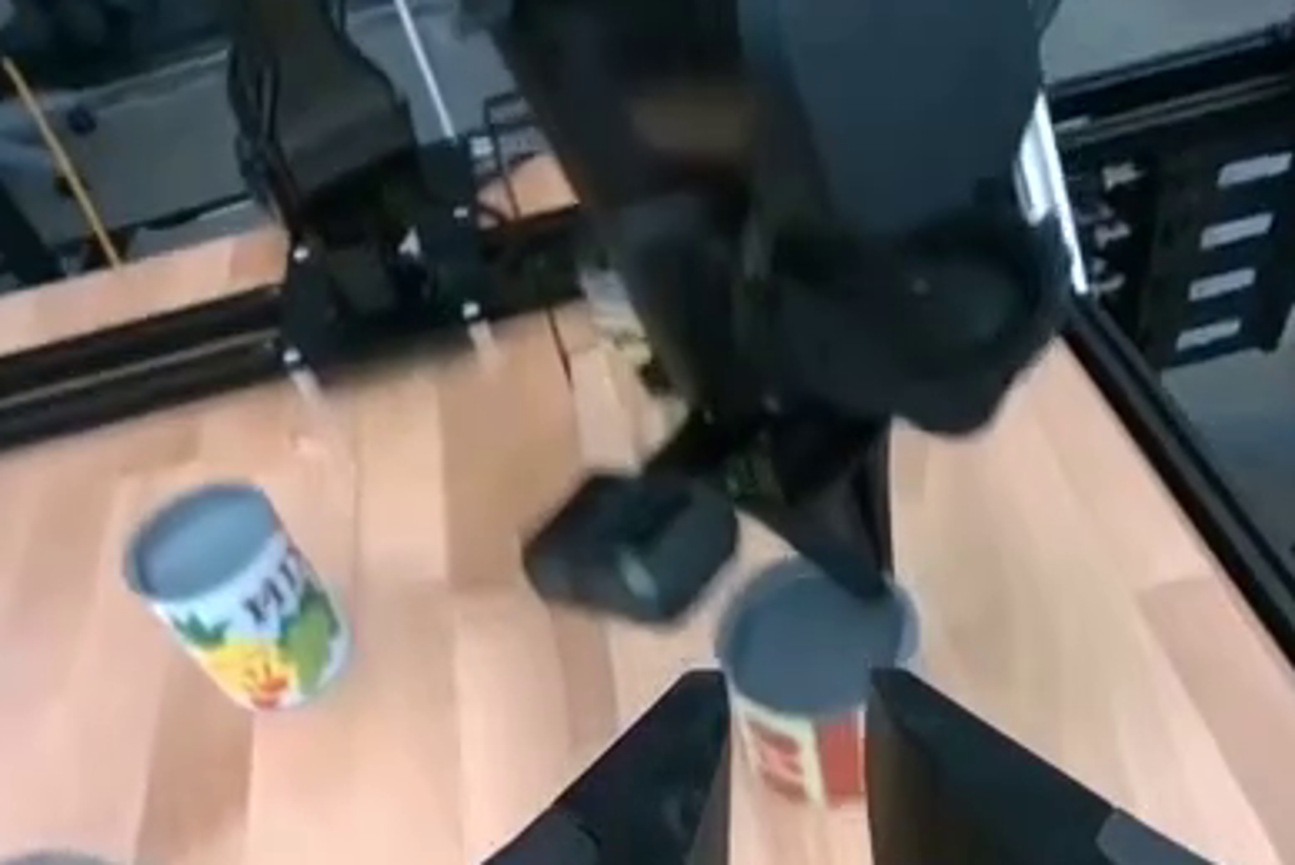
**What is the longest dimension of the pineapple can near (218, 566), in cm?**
10.3 cm

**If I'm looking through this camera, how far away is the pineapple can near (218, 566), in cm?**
43.5 cm

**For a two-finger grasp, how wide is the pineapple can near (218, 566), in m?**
0.058 m

